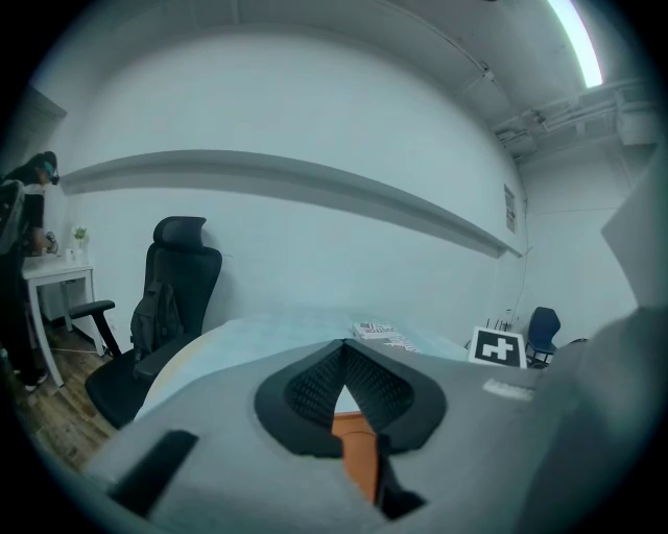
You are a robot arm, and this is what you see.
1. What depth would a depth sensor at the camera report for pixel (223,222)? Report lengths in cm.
72.6 centimetres
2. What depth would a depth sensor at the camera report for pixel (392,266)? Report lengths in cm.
100.0 centimetres
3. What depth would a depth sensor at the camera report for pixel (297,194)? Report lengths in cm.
81.7 centimetres
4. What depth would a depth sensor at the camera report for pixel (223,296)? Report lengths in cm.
75.5 centimetres
